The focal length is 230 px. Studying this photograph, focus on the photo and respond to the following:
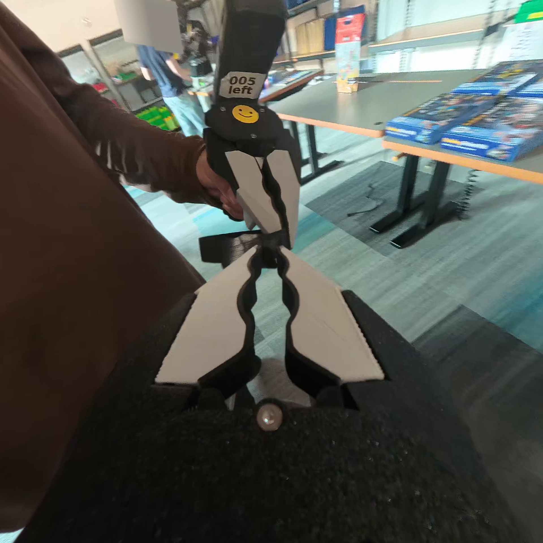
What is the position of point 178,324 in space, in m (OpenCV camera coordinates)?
(-0.033, 0.019, 0.080)

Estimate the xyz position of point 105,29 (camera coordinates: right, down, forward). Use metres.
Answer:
(-3.174, -4.619, 4.344)

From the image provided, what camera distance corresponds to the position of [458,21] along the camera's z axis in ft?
7.267

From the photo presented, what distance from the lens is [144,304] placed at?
0.927ft

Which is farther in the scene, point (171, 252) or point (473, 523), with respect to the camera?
point (171, 252)

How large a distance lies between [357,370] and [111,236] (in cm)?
28.8

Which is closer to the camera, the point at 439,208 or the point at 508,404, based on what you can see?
the point at 508,404

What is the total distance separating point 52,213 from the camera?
0.684 feet

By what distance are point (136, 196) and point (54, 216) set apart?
382.3cm

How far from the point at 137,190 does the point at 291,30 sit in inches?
141.94

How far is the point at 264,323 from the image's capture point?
4.516 feet

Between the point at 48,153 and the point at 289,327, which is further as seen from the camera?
the point at 48,153

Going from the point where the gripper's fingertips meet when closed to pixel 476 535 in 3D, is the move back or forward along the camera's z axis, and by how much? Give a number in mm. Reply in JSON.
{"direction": "back", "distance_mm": 116}

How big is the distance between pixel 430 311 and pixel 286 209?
1278 mm

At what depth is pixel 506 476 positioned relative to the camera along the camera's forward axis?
74.9 centimetres

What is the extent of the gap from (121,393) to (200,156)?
27.7 cm

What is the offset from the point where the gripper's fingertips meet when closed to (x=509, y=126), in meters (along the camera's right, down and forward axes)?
(0.771, -0.454, 0.584)

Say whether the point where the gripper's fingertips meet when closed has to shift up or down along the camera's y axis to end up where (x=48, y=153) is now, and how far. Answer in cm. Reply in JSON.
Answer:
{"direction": "up", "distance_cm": 9.6}

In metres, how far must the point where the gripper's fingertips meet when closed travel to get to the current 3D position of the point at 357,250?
1.522

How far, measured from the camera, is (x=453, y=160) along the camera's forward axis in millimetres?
823

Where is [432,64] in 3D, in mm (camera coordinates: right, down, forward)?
(1926, -2475, 2729)

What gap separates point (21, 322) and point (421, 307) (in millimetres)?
1408

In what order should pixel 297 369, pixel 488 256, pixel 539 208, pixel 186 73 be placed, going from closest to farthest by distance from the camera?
pixel 297 369
pixel 488 256
pixel 539 208
pixel 186 73

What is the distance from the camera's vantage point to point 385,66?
3169 mm

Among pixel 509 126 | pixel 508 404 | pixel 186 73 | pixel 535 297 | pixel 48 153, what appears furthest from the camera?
pixel 186 73

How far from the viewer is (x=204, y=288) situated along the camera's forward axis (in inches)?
3.87

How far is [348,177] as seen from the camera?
2171mm
